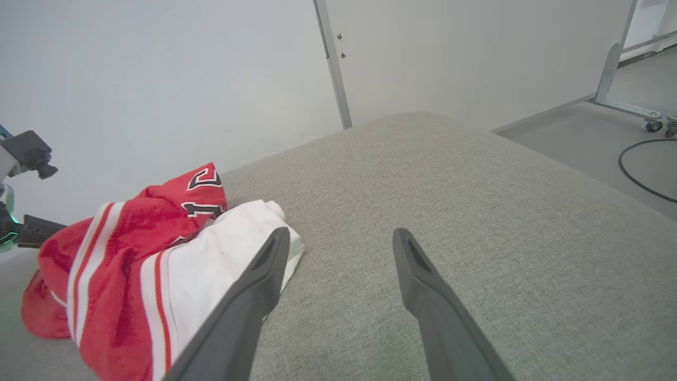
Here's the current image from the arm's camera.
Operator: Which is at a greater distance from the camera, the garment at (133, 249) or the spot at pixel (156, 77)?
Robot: the spot at pixel (156, 77)
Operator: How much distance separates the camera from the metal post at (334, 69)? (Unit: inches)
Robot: 22.4 in
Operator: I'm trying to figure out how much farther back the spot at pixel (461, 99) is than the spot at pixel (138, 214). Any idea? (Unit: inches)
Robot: 20.7 in
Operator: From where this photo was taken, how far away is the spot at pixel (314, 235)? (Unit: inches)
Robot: 9.6 in
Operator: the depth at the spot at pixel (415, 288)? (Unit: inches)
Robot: 3.2 in
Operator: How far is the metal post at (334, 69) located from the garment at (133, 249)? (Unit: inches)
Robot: 20.0 in
